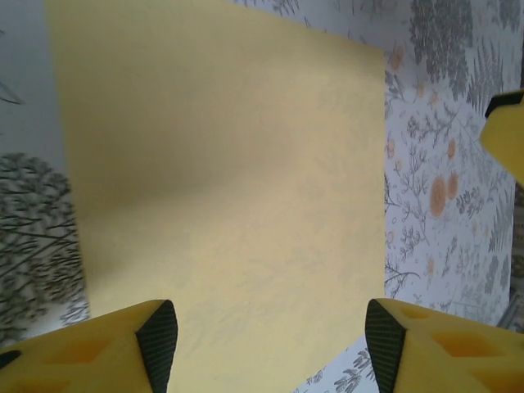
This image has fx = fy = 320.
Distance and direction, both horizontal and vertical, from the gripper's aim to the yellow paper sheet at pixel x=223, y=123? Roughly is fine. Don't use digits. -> left: two centimetres, up: four centimetres
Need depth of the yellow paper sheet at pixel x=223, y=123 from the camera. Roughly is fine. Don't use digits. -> thirteen centimetres
